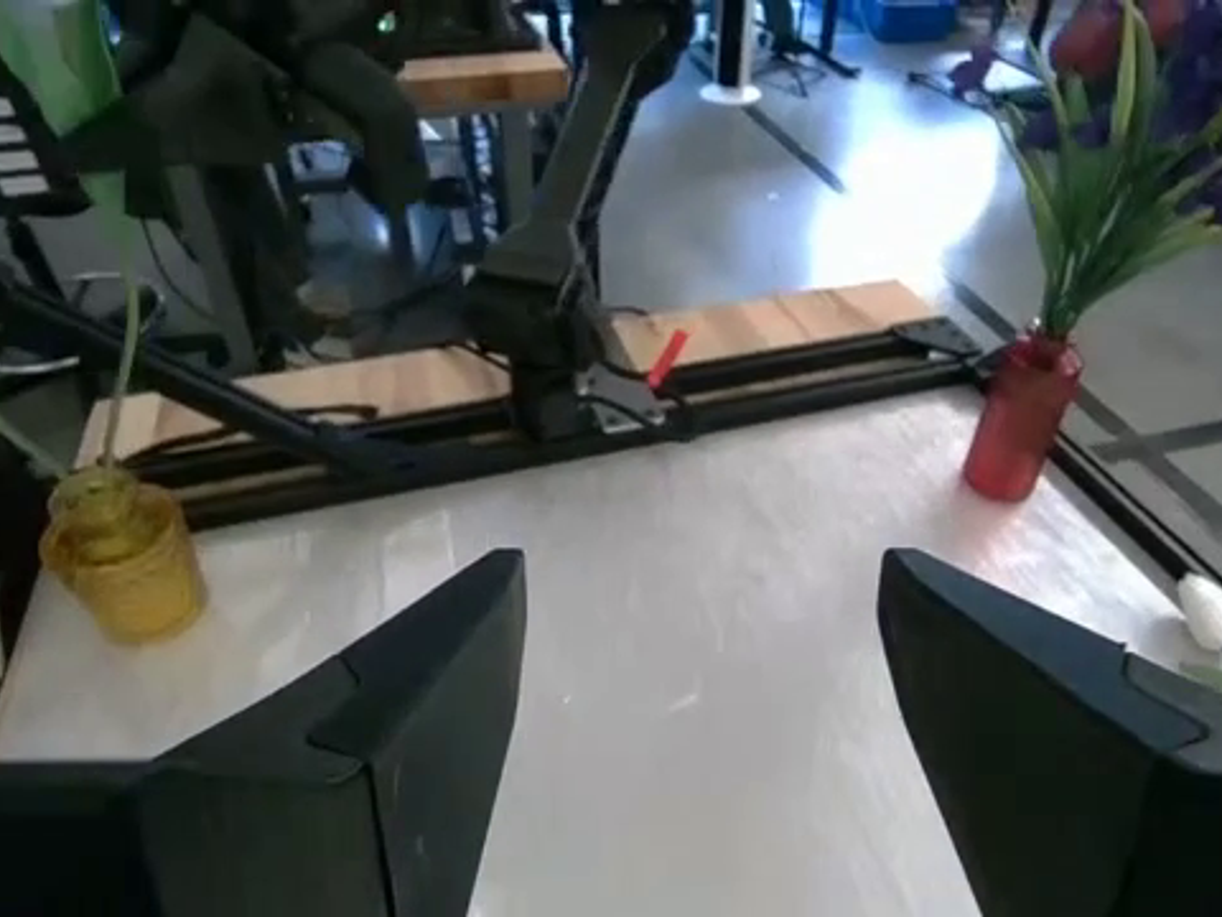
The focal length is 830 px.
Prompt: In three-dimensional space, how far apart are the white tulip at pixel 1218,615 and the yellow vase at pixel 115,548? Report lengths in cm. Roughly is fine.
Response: 65 cm

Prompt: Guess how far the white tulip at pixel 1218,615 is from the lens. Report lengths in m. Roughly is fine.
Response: 0.49 m

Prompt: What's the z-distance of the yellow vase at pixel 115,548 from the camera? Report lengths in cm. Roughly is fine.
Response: 46 cm

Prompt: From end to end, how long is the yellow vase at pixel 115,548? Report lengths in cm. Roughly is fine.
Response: 11 cm

